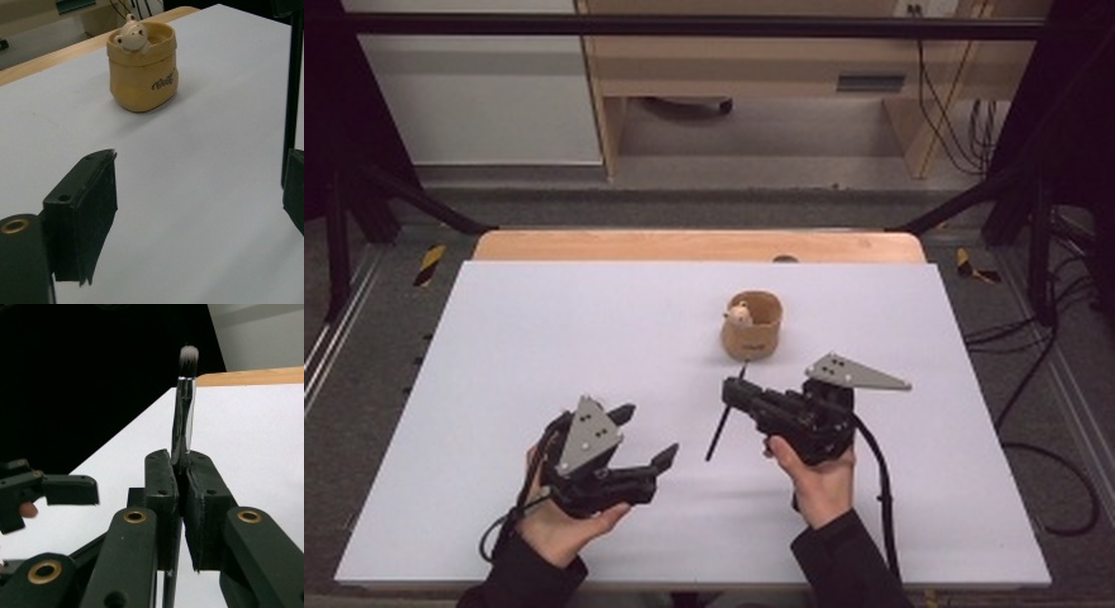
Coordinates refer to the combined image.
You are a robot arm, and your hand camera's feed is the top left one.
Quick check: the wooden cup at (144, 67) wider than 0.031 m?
Yes

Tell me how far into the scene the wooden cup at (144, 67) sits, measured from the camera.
Its depth is about 0.292 m.

